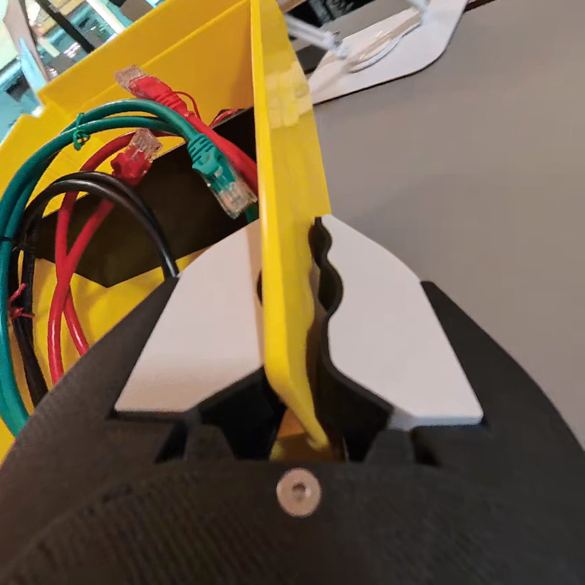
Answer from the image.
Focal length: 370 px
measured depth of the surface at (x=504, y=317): 7.6 in
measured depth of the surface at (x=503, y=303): 7.8 in
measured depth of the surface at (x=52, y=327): 8.1 in
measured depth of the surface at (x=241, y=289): 3.7 in
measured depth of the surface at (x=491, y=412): 2.7 in
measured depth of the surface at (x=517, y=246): 8.1 in
